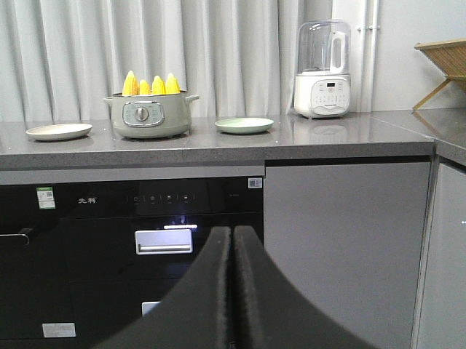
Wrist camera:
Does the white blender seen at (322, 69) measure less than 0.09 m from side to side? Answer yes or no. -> no
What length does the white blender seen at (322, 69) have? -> approximately 0.4 m
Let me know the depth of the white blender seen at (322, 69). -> approximately 1.4 m
